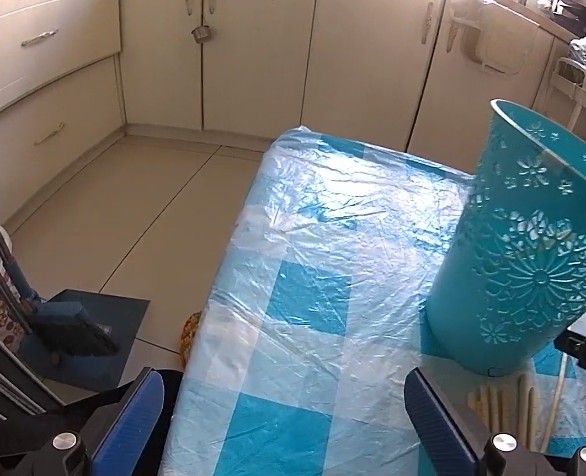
The depth at the spot at pixel (278, 424) is 166 mm.
Of the two, the spot at pixel (331, 244) and the spot at pixel (184, 320), the farther is the spot at pixel (184, 320).
The picture puts the spot at pixel (558, 257) at a depth of 127 mm.
Of the spot at pixel (154, 278) and the spot at pixel (106, 374), the shallower in depth is the spot at pixel (106, 374).
The spot at pixel (137, 340) is at a depth of 647 mm.
The segment joining the spot at pixel (154, 278) and the spot at pixel (137, 340) has a length of 179 mm.
